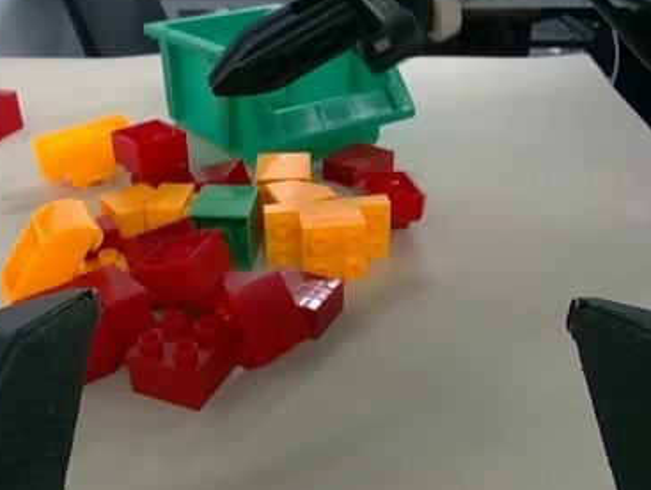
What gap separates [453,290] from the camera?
33.9cm

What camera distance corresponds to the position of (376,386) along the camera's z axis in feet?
0.902

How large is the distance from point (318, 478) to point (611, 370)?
15.8 cm

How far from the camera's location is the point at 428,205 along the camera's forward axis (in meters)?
0.430

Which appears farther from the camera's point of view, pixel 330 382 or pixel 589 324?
pixel 330 382

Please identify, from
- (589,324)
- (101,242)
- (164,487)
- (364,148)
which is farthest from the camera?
(364,148)

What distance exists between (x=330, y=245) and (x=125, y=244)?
0.100m

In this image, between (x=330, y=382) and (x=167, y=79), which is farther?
(x=167, y=79)

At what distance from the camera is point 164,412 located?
0.263 metres

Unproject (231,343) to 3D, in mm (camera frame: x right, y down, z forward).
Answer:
(-38, 40, 280)

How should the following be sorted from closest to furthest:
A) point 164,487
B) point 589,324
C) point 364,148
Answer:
point 589,324, point 164,487, point 364,148

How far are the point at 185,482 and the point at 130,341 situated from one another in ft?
0.246

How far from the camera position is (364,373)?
28.2 centimetres

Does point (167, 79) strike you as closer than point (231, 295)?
No

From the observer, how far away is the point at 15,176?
0.489 meters

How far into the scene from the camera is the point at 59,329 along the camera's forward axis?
8.4cm

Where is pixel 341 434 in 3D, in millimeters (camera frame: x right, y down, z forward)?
(6, 69, 251)

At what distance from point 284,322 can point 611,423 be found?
0.205 meters

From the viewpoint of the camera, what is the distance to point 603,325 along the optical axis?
0.310 feet

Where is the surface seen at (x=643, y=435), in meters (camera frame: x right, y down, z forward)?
(0.038, 0.023, 0.086)

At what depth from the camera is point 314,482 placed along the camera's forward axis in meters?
0.230

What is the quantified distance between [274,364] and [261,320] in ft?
0.065
